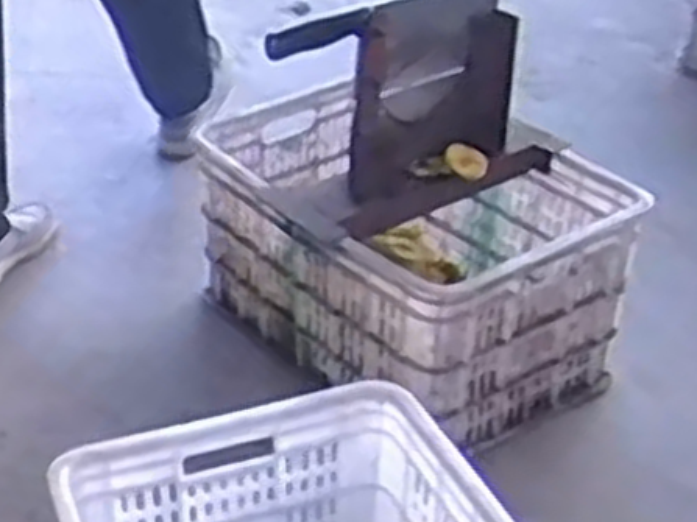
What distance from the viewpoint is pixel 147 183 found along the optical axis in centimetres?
185.2

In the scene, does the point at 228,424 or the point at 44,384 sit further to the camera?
the point at 44,384

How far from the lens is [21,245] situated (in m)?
1.639

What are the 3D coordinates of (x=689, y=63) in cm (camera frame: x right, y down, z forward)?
(54.0, -31.8, 200.9)

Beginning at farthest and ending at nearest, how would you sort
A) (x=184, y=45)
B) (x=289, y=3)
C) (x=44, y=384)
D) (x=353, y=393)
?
(x=289, y=3), (x=184, y=45), (x=44, y=384), (x=353, y=393)

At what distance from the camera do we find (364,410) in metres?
1.084

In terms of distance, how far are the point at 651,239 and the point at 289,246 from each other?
0.544 meters

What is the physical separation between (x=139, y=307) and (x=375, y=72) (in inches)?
20.88

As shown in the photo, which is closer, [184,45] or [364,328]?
[364,328]

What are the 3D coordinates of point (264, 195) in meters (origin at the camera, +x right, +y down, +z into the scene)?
(-0.100, -0.077, 1.358)

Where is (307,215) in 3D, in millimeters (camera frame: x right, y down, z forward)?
(-49, -52, 1339)

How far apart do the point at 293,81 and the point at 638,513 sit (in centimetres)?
98.5

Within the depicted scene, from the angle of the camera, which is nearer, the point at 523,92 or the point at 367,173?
the point at 367,173

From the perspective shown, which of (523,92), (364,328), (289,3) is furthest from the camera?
(289,3)

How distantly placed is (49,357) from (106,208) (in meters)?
0.336

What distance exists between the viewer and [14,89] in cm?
212.9

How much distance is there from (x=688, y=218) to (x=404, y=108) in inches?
19.96

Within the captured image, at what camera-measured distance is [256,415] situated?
1063 millimetres

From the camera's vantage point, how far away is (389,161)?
1.364 m

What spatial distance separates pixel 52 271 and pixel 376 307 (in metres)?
0.571

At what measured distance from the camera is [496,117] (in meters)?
1.384

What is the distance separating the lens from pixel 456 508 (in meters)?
1.021

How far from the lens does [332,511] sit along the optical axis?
1148 millimetres
